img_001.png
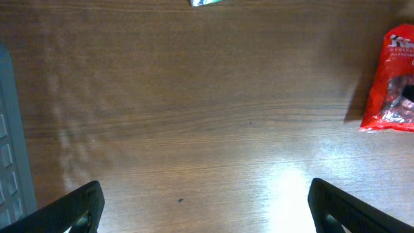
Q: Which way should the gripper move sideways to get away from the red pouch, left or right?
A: left
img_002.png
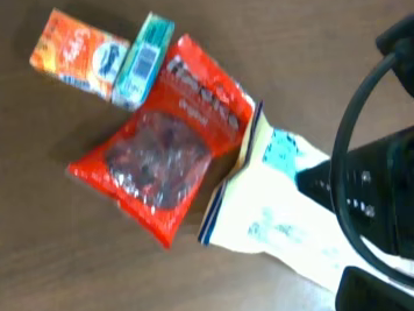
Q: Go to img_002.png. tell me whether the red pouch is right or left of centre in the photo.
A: left
